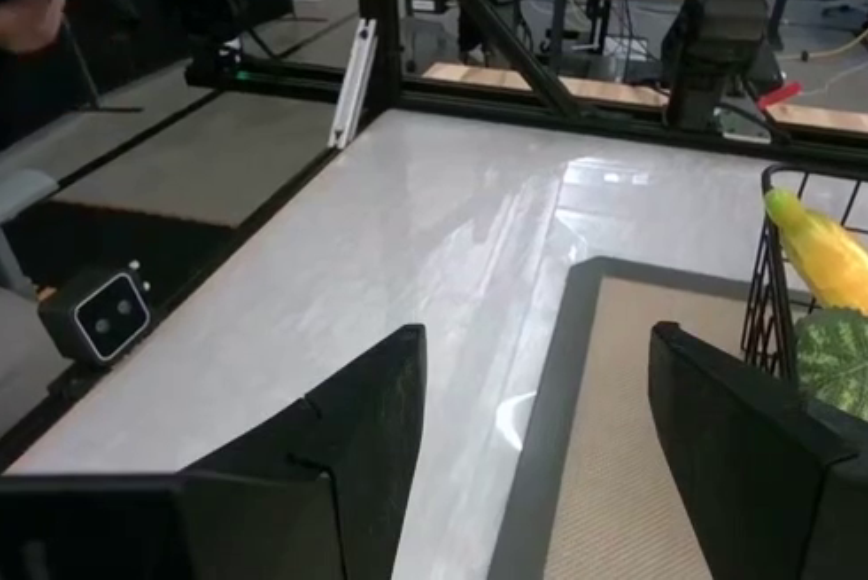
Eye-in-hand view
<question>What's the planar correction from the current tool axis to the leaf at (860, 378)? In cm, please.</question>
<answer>right by 13.2 centimeters, down by 6.8 centimeters</answer>
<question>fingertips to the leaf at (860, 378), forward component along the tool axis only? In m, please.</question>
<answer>0.098 meters</answer>
